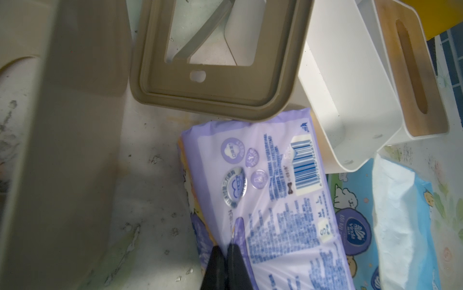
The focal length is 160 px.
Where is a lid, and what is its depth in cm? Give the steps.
Position in the image: (246, 91)
Endpoints: (137, 36), (298, 63)
Size in pixels = sqrt((298 - 137)^2 + (63 - 36)^2) = 163 px
True size ≈ 10.3 cm
Depth = focal length * true size / size in pixels = 160 * 10.3 / 163 = 10.1 cm
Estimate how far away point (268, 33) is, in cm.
9.3
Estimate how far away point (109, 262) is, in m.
0.112
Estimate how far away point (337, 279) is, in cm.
9.0
